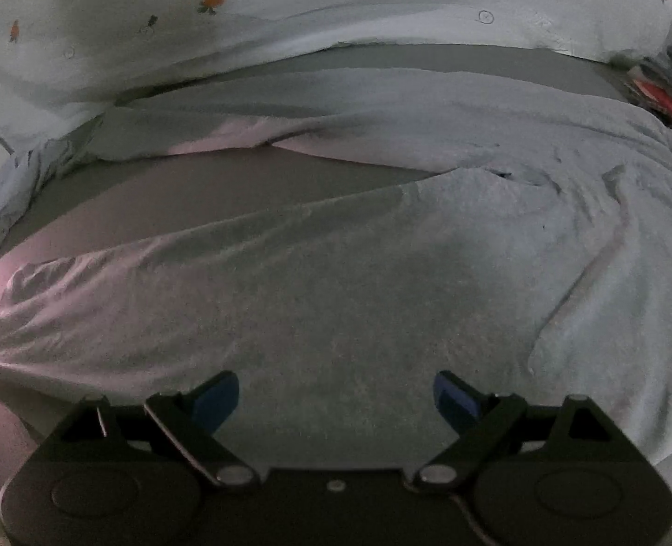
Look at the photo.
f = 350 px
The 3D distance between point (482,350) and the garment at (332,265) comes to twelve centimetres.
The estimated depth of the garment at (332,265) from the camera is twenty-six centimetres.
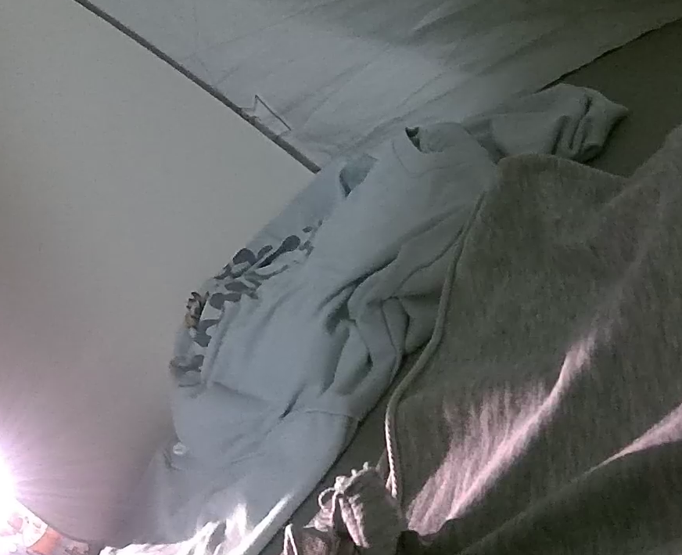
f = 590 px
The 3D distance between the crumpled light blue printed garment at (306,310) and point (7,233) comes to thirty centimetres.
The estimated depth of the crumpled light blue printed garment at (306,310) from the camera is thirty centimetres.
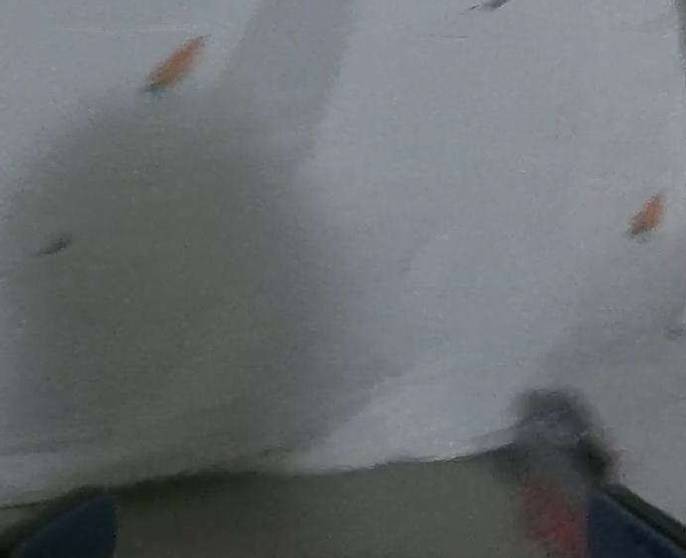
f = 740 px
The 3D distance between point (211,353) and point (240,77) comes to twenty-seven centimetres.
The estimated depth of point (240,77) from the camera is sixty-five centimetres.
